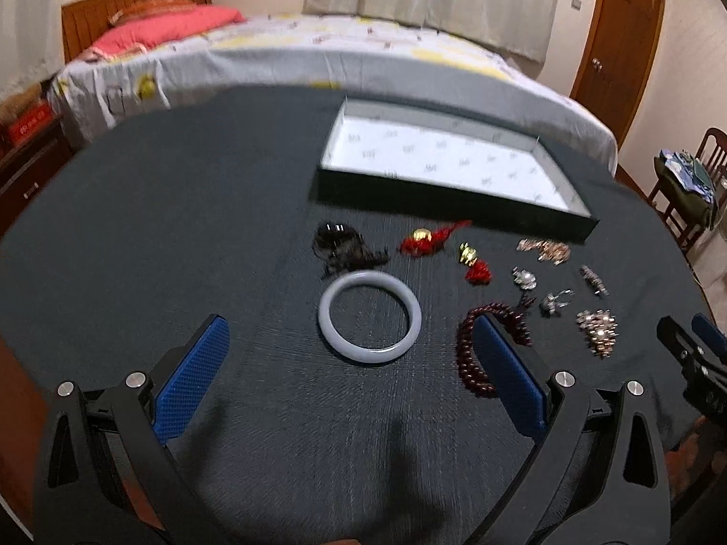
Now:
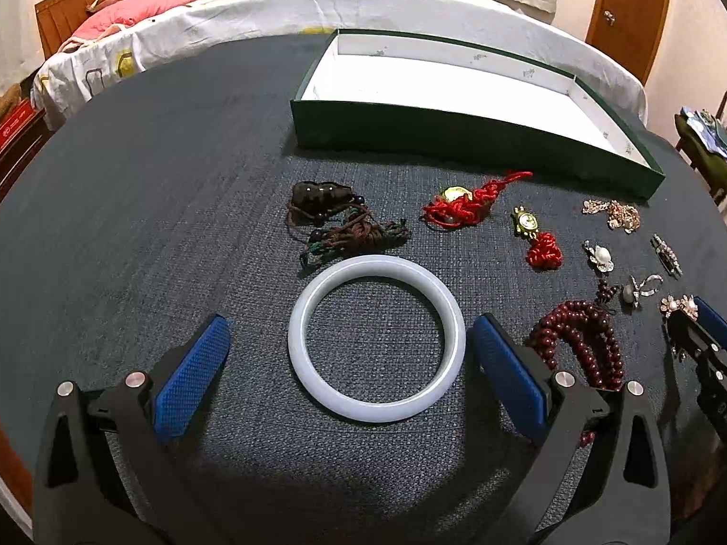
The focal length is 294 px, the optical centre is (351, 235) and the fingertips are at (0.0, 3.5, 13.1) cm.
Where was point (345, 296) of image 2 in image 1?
[349, 293]
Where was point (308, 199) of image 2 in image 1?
[327, 233]
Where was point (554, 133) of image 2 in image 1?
[501, 195]
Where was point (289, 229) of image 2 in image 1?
[314, 251]
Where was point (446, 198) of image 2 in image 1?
[414, 236]
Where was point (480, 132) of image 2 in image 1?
[446, 196]
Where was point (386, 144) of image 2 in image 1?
[378, 199]
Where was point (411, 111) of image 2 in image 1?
[397, 180]
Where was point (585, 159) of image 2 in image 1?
[526, 212]
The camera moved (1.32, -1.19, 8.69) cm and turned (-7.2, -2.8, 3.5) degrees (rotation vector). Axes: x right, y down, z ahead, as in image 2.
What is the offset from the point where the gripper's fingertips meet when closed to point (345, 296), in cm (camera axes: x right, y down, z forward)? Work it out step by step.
Same point in image 1: (349, 293)
Lens distortion: small
Corrected for the turn = (349, 293) rotated by (7.2, 2.8, -3.5) degrees = (366, 255)
Parallax in y = 255 - 296 = -41 px
Pixels from centre = 255 - 235 = 20 px
Depth = (focal length · move down - pixels from centre · move ahead) / parallax = (294 · (-1.19) - 20 · 8.69) / (-41) = (-349.86 - 173.8) / (-41) = -523.66 / (-41) = 12.8 cm
Right of the camera = (x - centre x) · depth / focal length = (345 - 351) · 12.8 / 294 = -0.3 cm
Down from the camera = (y - centre y) · depth / focal length = (296 - 235) · 12.8 / 294 = 2.7 cm
Offset = (right, down, depth) - fingertips = (-0.3, 2.7, 12.8) - (0.0, 3.5, 13.1) = (-0.3, -0.8, -0.3) cm
Between the fingers? yes
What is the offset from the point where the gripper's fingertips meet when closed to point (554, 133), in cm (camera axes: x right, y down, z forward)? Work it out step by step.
Same point in image 1: (501, 195)
Lens distortion: too large to triangulate
Depth ≈ 14.6 cm
Right of the camera ≈ 12.9 cm
Down from the camera ≈ -6.5 cm
Offset = (right, down, depth) - fingertips = (12.9, -6.5, 14.6) - (0.0, 3.5, 13.1) = (12.9, -10.0, 1.5) cm
Between the fingers? no
